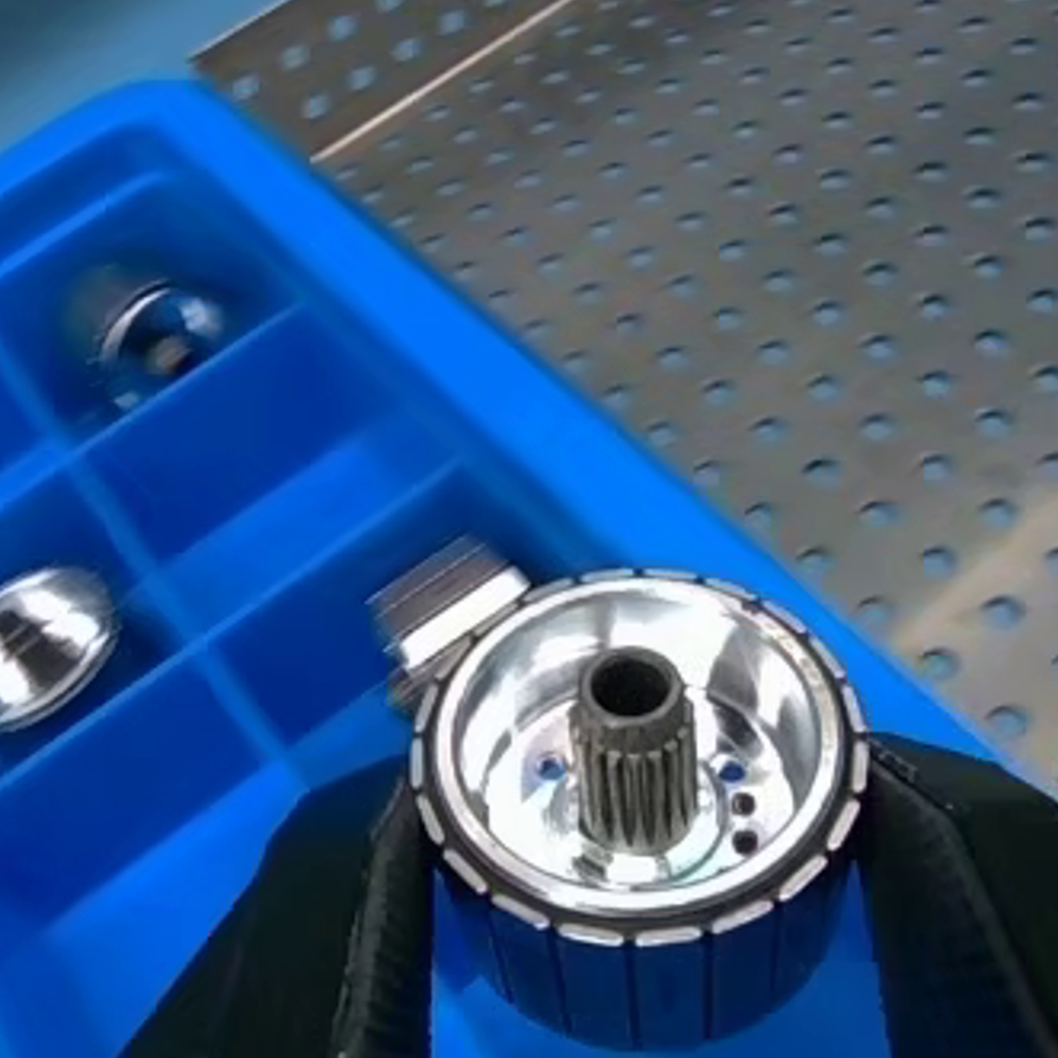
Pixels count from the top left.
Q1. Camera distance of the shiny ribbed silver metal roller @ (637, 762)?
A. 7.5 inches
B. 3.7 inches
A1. B

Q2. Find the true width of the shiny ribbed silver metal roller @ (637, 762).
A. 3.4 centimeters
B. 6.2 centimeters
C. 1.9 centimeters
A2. A

